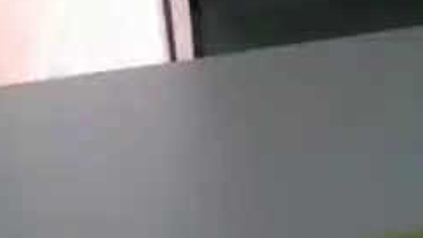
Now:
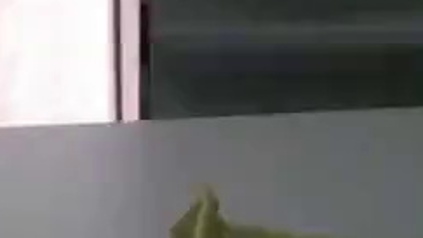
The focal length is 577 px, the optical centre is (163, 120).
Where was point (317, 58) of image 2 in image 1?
out of view
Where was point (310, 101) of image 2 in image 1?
[374, 32]
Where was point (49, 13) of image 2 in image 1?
out of view
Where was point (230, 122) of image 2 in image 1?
[290, 53]
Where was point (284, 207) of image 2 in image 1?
[359, 138]
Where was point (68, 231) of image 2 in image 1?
[122, 183]
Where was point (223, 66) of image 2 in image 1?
[278, 4]
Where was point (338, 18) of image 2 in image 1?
out of view
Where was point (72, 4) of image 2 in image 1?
out of view
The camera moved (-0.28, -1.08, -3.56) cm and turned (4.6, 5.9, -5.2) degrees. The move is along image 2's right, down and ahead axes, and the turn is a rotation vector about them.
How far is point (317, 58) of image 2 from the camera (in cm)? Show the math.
In image 1: out of view, so can't triangulate
Depth ≈ 146.4 cm
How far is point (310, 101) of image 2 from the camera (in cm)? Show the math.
In image 1: (374, 32)
Lens distortion: small
Corrected for the turn = (374, 32) rotated by (-4.6, -5.9, 5.2) degrees = (312, 97)
Parallax in y = 97 - 101 = -4 px, too small to triangulate
Depth ≈ 151.2 cm
